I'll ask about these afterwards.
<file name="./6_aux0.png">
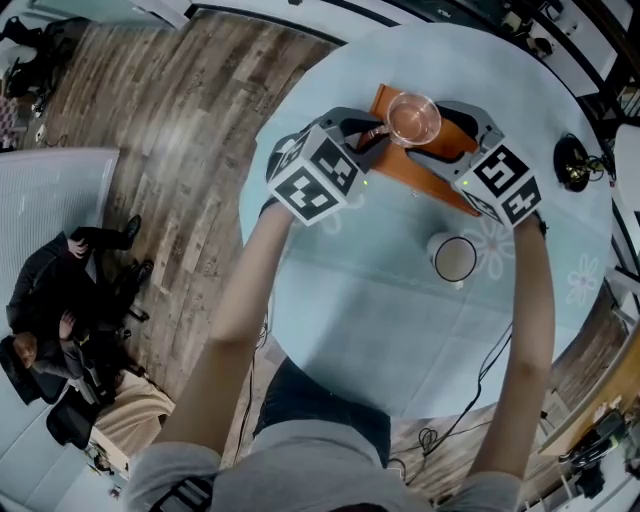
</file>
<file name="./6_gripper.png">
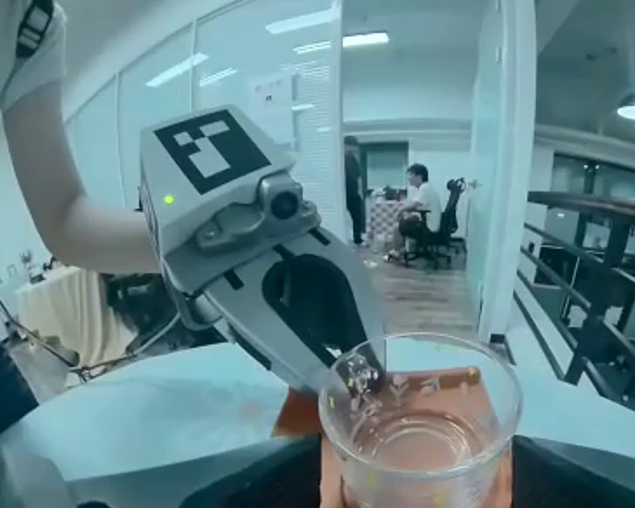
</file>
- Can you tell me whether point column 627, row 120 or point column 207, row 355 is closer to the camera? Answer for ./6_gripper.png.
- point column 207, row 355
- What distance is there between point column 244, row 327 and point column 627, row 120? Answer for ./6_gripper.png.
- 5.06 m
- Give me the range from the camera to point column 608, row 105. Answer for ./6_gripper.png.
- 2.13 m
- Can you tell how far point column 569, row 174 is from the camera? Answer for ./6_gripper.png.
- 3.22 m
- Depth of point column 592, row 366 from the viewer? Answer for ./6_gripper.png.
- 0.51 m
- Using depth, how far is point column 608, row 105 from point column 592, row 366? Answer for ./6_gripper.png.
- 4.30 m
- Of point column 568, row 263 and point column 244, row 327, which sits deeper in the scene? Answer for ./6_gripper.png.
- point column 568, row 263
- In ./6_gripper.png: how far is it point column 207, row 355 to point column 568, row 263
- 5.52 m
